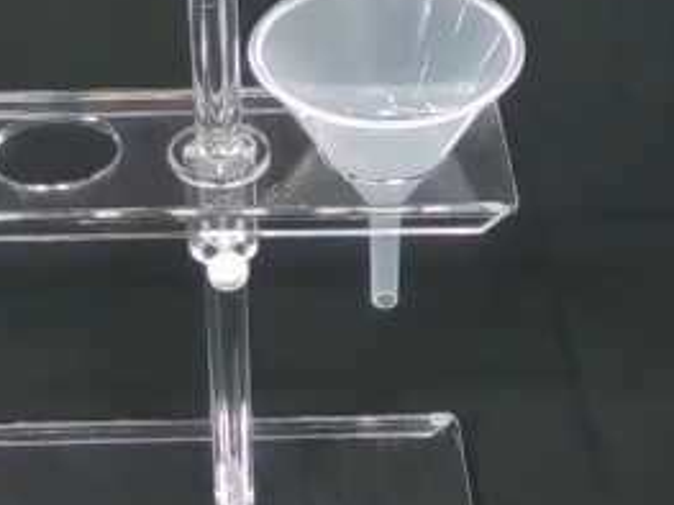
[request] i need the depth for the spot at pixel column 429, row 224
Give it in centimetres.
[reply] 51.4 cm
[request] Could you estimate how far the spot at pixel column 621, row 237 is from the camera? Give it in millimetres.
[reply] 805 mm
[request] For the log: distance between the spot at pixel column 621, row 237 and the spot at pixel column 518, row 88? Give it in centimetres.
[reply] 14.5 cm
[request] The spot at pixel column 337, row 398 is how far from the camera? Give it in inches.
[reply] 27.8 in
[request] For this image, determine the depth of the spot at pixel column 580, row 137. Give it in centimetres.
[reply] 87.4 cm
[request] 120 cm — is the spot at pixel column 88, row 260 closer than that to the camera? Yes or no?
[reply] Yes
